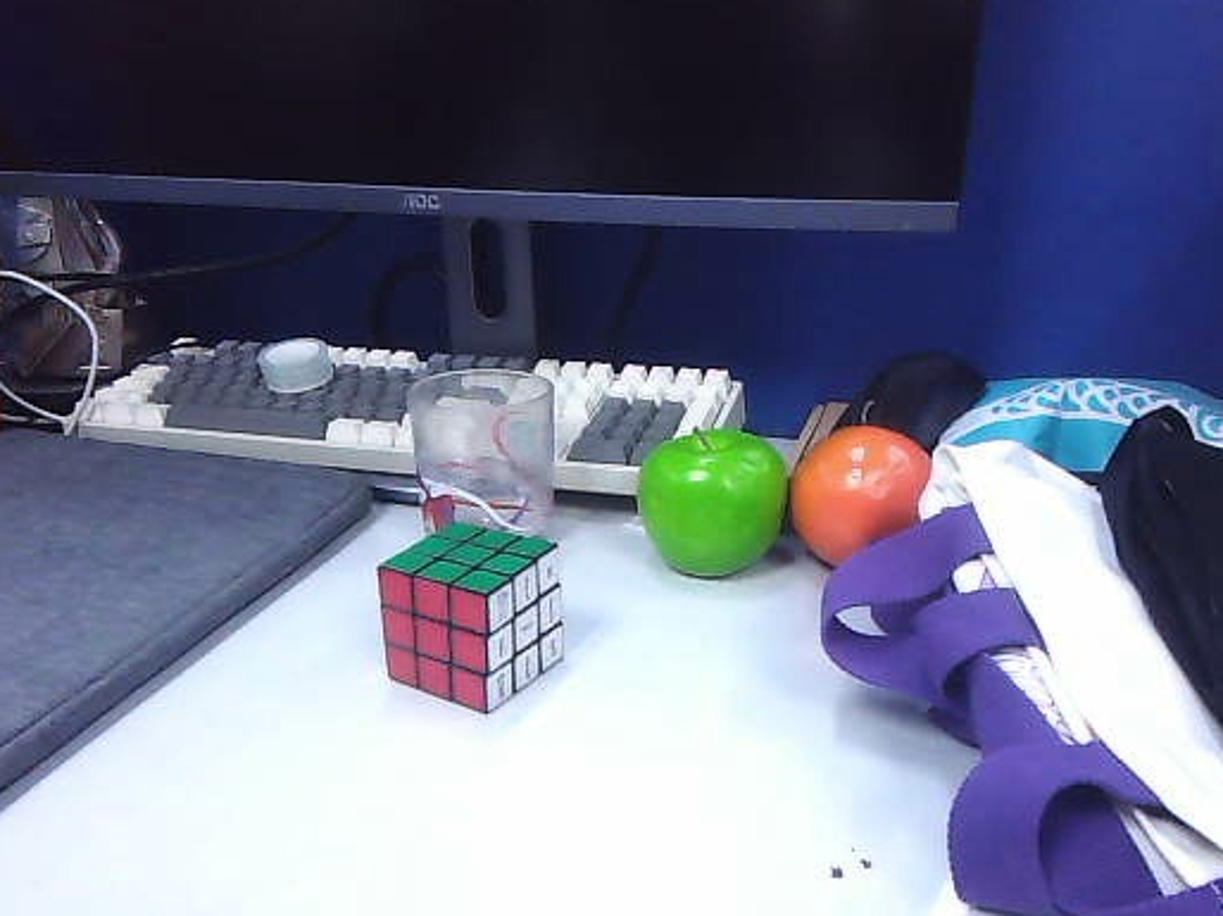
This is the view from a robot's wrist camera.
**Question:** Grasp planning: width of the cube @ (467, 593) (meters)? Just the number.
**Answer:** 0.076

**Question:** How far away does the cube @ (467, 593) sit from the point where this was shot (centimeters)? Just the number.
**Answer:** 43.4

